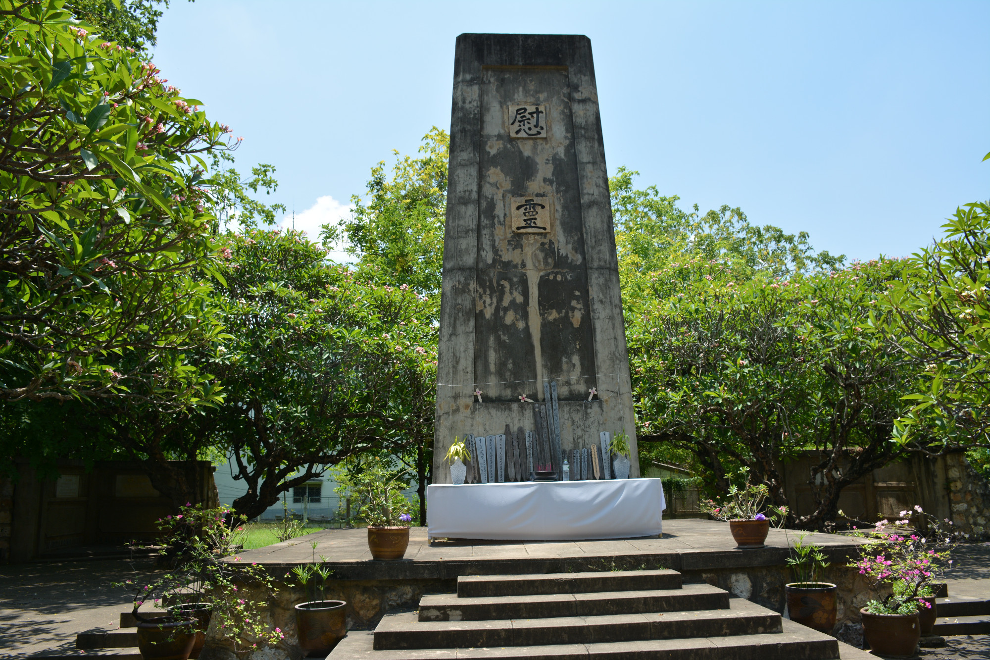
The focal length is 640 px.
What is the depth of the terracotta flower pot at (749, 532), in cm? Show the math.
Edge pixels: (729, 527), (769, 527)
True size ≈ 34.2 cm
Size in pixels = 769 − 729 = 40 px
Distance from the camera = focal length × true size / size in pixels = 640 × 34.2 / 40 = 547.2 cm
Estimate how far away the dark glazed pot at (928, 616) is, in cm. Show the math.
Edge pixels: (927, 597), (927, 635)
True size ≈ 35.0 cm
Size in pixels = 635 − 597 = 38 px
Distance from the camera = focal length × true size / size in pixels = 640 × 35.0 / 38 = 589.5 cm
